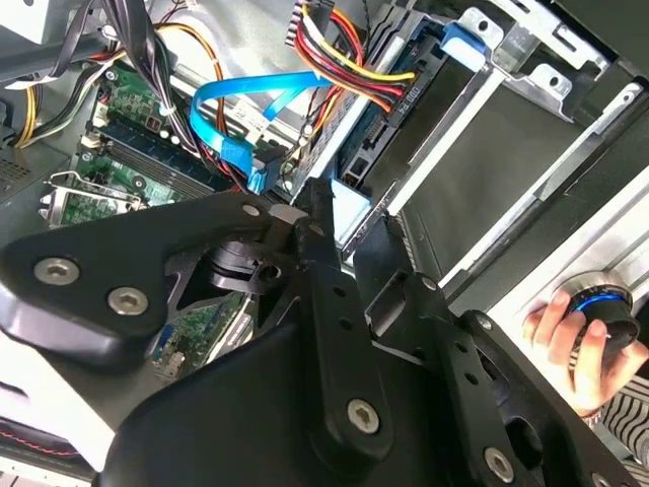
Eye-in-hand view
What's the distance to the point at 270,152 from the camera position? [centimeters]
Approximately 14.4 centimetres.
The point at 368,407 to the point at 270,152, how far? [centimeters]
Approximately 10.1 centimetres.
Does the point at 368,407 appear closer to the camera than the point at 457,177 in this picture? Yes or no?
Yes.
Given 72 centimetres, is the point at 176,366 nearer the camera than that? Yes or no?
Yes.
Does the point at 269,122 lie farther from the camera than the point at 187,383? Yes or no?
Yes.
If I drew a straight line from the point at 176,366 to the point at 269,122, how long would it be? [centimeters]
Approximately 27.9 centimetres.
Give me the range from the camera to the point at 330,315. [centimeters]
Approximately 8.1 centimetres.
